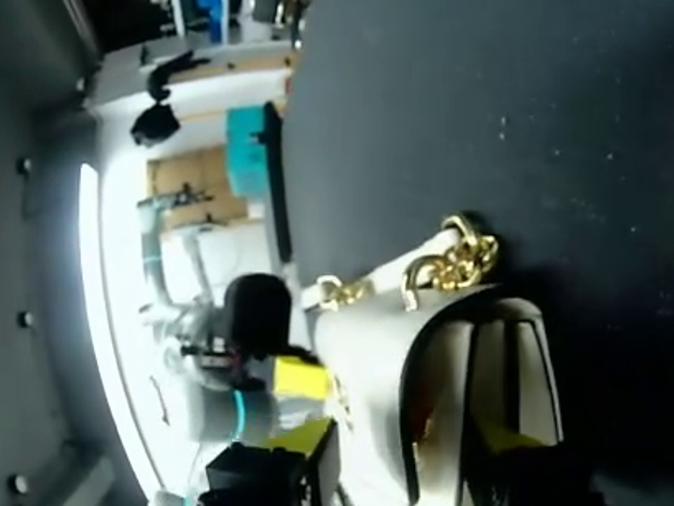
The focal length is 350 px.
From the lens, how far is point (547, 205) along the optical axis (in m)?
0.086

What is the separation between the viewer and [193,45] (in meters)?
2.945

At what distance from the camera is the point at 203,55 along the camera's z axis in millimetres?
2922

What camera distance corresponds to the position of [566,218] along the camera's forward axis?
7.9cm

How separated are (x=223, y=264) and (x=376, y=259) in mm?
2741

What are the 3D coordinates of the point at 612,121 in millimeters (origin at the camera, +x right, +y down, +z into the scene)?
(62, -34, 59)

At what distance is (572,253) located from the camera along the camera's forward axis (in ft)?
0.257

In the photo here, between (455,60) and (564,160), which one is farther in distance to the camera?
(455,60)

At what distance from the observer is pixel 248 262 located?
285.7 cm

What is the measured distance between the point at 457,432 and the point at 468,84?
0.390ft

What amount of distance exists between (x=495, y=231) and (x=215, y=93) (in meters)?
3.651

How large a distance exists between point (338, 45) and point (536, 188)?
0.256 meters

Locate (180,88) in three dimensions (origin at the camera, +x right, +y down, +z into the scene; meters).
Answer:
(-1.585, -1.611, 2.914)

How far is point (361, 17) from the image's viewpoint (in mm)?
211

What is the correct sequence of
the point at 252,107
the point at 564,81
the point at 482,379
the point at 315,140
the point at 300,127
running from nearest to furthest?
1. the point at 564,81
2. the point at 482,379
3. the point at 315,140
4. the point at 300,127
5. the point at 252,107

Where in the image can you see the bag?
(384, 355)

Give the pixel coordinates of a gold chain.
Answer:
[452, 259]

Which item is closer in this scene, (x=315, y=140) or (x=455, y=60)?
(x=455, y=60)

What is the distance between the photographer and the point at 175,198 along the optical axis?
142.5cm
